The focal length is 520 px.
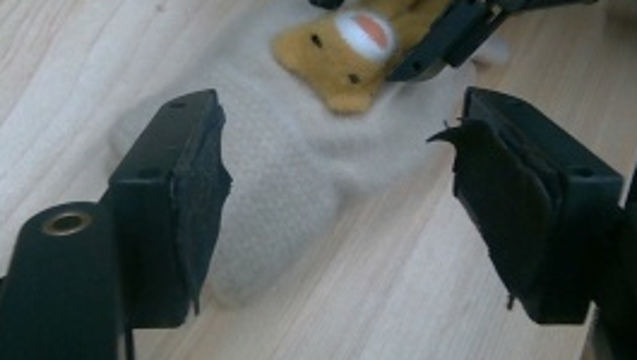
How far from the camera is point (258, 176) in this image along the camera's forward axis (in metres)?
0.17

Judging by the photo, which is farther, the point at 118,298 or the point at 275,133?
the point at 275,133

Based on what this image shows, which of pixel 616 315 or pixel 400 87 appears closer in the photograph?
pixel 616 315

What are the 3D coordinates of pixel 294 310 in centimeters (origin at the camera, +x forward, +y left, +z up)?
(19.6, 0.9, -4.8)

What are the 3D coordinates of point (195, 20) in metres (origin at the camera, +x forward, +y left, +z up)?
(0.227, 0.055, 0.072)

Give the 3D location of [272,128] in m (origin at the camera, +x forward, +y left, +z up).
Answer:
(0.170, 0.015, 0.017)

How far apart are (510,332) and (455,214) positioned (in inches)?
2.03

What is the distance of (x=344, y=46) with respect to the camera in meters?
0.17

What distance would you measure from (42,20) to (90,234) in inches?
6.95

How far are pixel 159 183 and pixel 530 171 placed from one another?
2.21 inches

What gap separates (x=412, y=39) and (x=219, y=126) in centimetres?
11.4

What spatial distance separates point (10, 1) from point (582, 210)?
0.739 feet

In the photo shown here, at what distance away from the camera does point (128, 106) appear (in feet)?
0.67

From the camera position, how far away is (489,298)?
0.723 feet

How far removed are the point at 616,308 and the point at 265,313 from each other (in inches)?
5.38

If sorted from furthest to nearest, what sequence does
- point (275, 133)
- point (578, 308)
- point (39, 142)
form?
point (39, 142), point (275, 133), point (578, 308)

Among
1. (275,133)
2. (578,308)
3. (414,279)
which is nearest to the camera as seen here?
(578,308)

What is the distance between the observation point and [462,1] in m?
0.16

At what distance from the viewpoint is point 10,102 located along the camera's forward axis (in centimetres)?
19.2

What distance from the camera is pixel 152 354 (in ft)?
0.58

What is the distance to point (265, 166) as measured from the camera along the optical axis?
168mm

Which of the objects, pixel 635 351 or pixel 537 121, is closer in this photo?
pixel 635 351

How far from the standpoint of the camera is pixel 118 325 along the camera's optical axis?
0.189 ft
